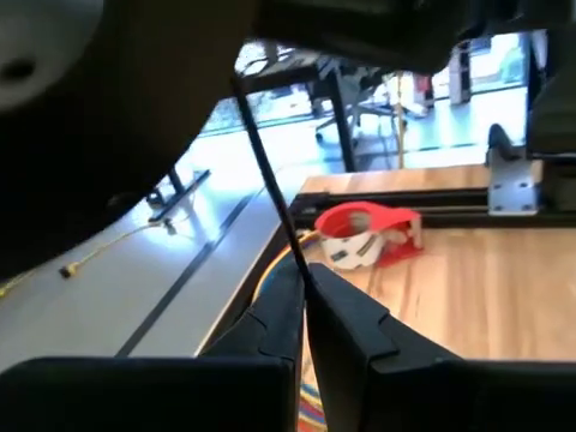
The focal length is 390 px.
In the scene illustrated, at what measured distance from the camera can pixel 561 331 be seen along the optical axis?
374 mm

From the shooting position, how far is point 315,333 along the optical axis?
0.284 feet

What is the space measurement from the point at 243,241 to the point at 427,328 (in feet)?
6.069

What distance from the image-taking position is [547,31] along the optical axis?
1.354 ft

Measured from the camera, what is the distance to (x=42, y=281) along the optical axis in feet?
7.893

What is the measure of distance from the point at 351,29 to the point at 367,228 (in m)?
0.461

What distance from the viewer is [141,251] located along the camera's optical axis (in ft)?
7.919

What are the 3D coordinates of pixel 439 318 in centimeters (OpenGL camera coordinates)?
(15.9, -10.8, -42.0)

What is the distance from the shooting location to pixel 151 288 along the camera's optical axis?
203.4 centimetres

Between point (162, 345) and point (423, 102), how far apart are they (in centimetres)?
253.2

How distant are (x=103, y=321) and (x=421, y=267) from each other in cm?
185.2

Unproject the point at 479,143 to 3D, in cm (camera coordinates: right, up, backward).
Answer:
(114.7, 43.7, -242.0)

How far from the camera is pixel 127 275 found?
2215 mm

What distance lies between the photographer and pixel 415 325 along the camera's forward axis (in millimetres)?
419

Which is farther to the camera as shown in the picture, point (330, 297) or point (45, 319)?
point (45, 319)

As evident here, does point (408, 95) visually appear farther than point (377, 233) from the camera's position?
Yes

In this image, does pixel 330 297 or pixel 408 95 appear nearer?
pixel 330 297
